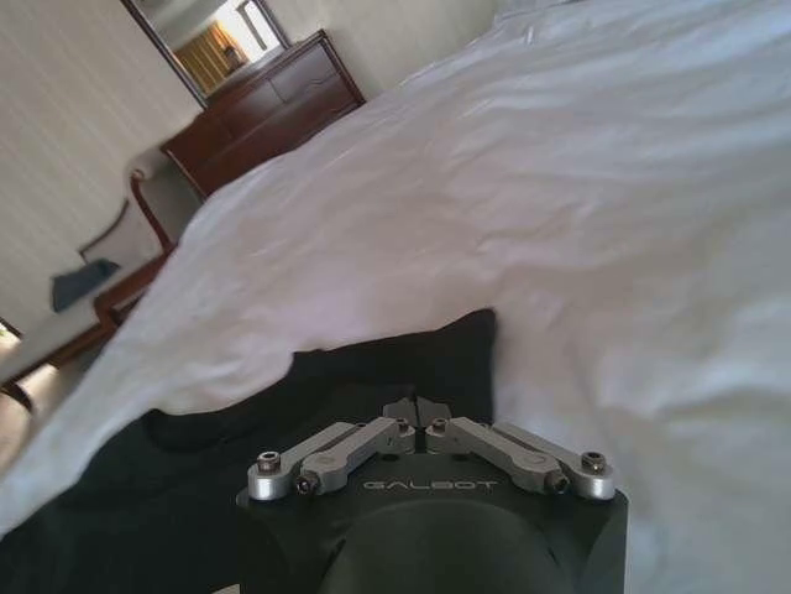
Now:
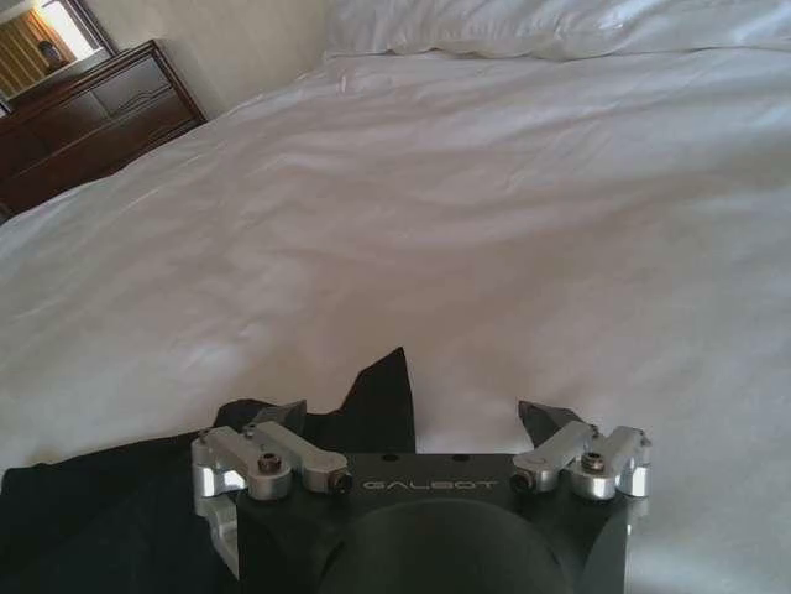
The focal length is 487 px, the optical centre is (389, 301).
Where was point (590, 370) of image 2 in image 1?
out of view
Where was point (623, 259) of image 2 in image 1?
out of view
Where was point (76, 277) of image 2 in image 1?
[294, 223]
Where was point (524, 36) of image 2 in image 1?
out of view
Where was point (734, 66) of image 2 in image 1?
out of view
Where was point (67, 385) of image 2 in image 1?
[315, 298]
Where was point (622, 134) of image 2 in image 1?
out of view
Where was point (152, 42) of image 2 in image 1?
[322, 31]
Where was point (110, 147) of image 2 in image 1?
[283, 132]
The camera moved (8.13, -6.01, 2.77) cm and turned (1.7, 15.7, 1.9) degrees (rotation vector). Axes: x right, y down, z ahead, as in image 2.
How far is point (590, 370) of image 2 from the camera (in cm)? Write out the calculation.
Match in image 1: out of view, so can't triangulate
Estimated depth ≈ 21.9 cm
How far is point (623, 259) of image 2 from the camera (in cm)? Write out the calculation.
Match in image 1: out of view, so can't triangulate
Estimated depth ≈ 26.3 cm
